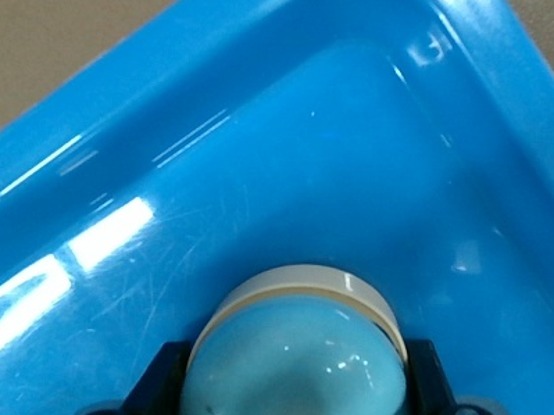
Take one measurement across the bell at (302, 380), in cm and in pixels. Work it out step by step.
True size ≈ 5.3 cm
Edges: (185, 380), (406, 380)
Size in the image = 406 − 185 = 221 px
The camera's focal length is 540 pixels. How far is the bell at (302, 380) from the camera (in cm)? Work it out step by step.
Distance = focal length × true size ÷ size in the image = 540 × 5.3 ÷ 221 = 13.0 cm
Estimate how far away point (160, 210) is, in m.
0.15
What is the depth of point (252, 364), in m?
0.12
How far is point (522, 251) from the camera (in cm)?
14.7
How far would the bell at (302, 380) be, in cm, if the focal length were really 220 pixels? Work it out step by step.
Distance = focal length × true size ÷ size in the image = 220 × 5.3 ÷ 221 = 5.3 cm
